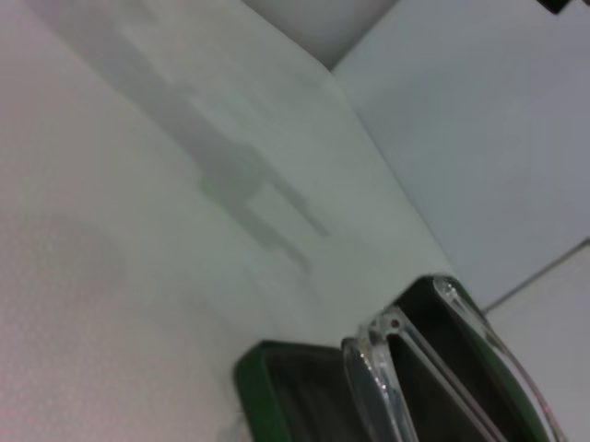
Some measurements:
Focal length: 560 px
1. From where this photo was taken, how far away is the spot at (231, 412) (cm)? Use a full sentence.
From the viewpoint of this photo, the spot at (231, 412) is 22.7 centimeters away.
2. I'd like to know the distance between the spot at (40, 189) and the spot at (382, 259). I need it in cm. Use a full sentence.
Going straight from the spot at (40, 189) to the spot at (382, 259) covers 28.9 centimeters.
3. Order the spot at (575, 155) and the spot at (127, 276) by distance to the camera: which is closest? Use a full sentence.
The nearer to the camera, of the spot at (575, 155) and the spot at (127, 276), is the spot at (127, 276).
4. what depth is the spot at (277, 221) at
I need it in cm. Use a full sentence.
From the viewpoint of this photo, the spot at (277, 221) is 37.1 centimeters away.
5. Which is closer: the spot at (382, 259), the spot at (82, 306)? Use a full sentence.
For the spot at (382, 259) versus the spot at (82, 306), closer to the camera is the spot at (82, 306).
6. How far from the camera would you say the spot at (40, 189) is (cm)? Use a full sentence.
From the viewpoint of this photo, the spot at (40, 189) is 23.3 centimeters away.
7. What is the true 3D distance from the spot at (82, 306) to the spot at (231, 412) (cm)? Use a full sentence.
A string stretched from the spot at (82, 306) to the spot at (231, 412) would measure 7.2 centimeters.
